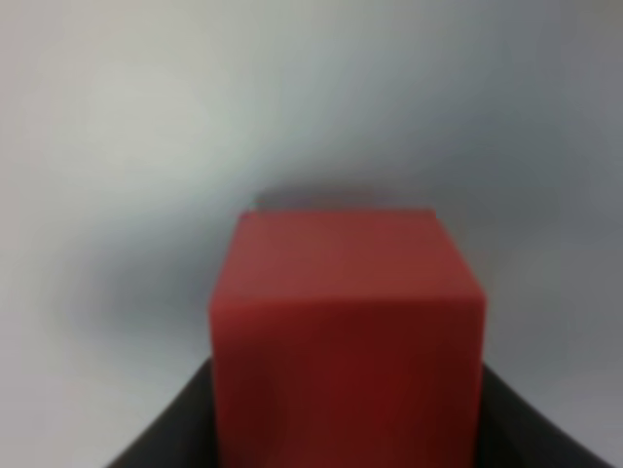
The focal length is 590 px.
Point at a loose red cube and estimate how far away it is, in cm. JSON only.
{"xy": [346, 332], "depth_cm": 9.5}
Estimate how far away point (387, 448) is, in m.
0.102
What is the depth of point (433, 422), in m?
0.101
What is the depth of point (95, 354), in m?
0.135
